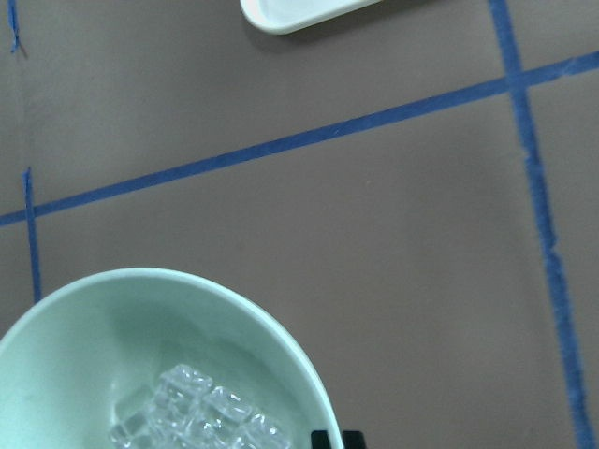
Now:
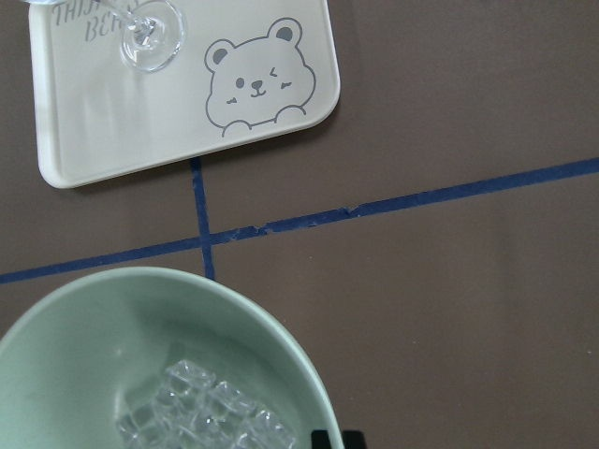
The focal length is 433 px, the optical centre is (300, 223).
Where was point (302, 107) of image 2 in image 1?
out of view
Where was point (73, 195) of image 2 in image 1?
[280, 48]
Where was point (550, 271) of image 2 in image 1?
out of view
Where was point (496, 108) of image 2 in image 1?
out of view
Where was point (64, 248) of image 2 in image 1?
[273, 119]
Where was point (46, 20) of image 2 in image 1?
out of view
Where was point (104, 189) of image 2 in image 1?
[335, 31]
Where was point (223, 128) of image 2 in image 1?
out of view
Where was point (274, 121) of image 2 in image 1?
out of view
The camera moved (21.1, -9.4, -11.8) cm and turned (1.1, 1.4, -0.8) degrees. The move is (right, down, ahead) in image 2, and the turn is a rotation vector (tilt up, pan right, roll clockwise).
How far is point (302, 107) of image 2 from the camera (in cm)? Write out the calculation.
Match in image 1: out of view, so can't triangulate
Estimated depth ≈ 36.4 cm
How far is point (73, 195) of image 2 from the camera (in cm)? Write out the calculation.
Match in image 1: (280, 48)
Lens distortion: small
Corrected for the turn = (280, 48) rotated by (-1.1, -1.4, 0.8) degrees = (272, 57)
Parallax in x = 272 − 73 = 199 px
Pixels from centre = 272 − 300 = -28 px
Depth = (focal length × move right − pixels from centre × move ahead) / parallax = (433 × 21.1 − (-28) × (-11.8)) / 199 = (9136.3 − 330.4) / 199 = 8805.9 / 199 = 44.3 cm
